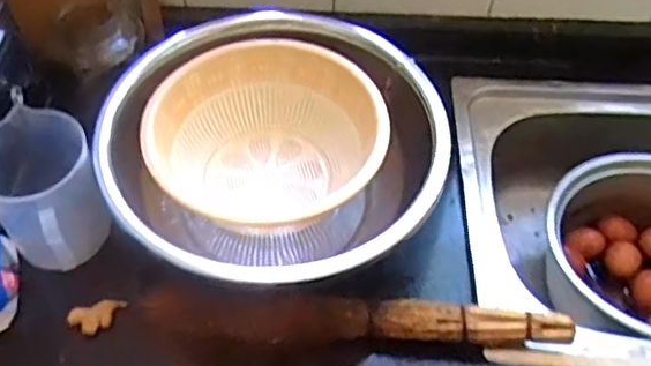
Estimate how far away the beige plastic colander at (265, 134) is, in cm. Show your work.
Opposite edges: (139, 133), (390, 133)
Physical size ~ 28.1 cm
Apparent size = 390 - 139 = 251 px
Focal length ~ 670 px
Depth = focal length * physical size / apparent size = 670 * 28.1 / 251 = 75.0 cm
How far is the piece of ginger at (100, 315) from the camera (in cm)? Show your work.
Opposite edges: (65, 319), (127, 303)
Physical size ~ 6.4 cm
Apparent size = sqrt((127 - 65)**2 + (319 - 303)**2) = 64 px
Depth = focal length * physical size / apparent size = 670 * 6.4 / 64 = 67.0 cm
